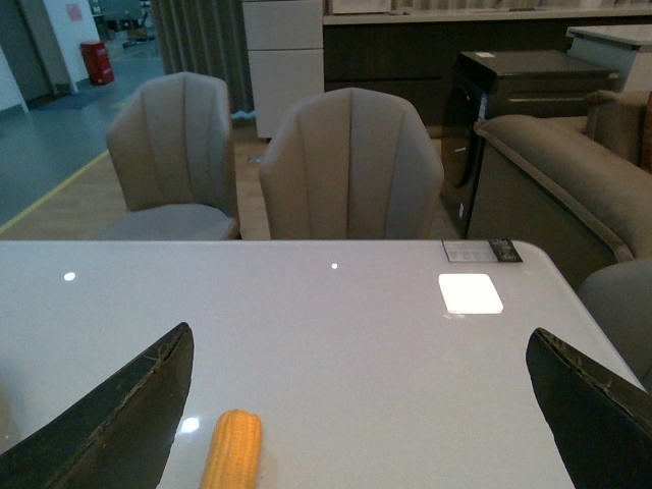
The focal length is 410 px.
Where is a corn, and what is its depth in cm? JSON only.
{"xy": [231, 448], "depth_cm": 38.4}
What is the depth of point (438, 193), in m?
0.947
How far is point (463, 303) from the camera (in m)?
0.667
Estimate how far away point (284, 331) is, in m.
0.612
